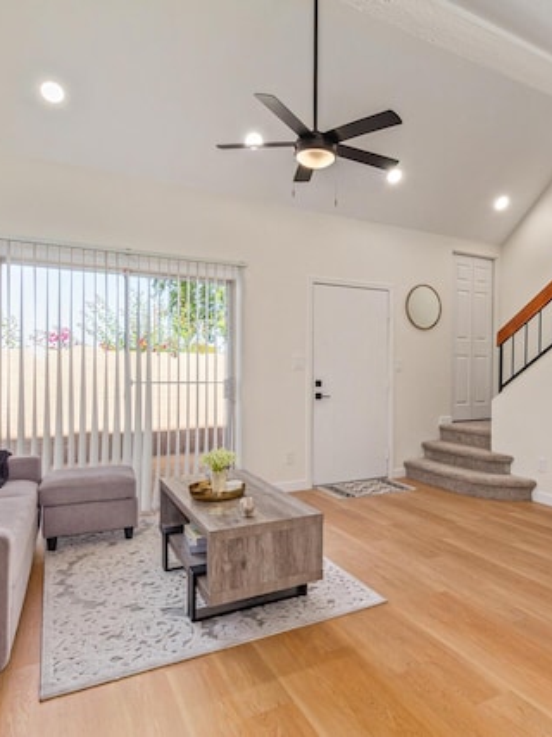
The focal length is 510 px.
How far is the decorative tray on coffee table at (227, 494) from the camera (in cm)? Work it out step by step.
Opposite edges: (188, 491), (245, 490)
Physical span ≈ 32.3 cm
Span in pixels = √((245 − 188)² + (491 − 490)²) = 57 px
Distance = focal length × physical span / span in pixels = 510 × 32.3 / 57 = 289.0 cm
